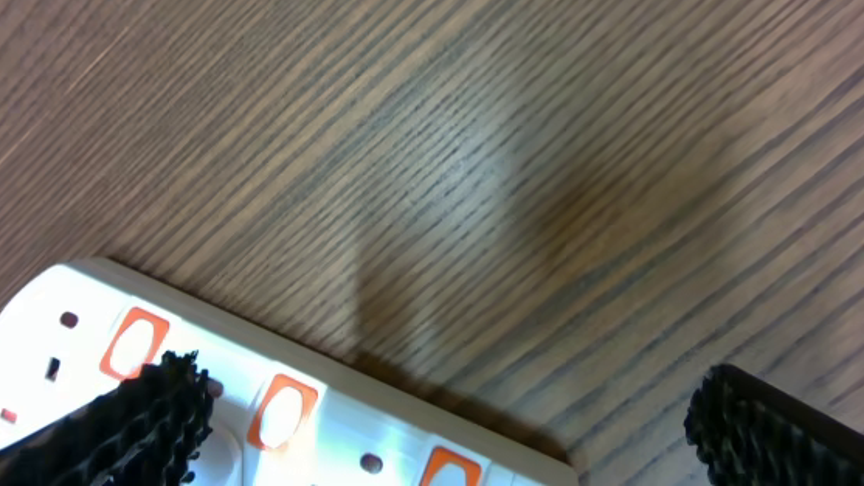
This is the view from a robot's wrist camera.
* **L/R offset from the gripper to the orange-rimmed switch at x=141, y=333:** Left 10.3 cm.
* **fingertip advance needed to reach the orange-rimmed switch at x=141, y=333:** 5.6 cm.
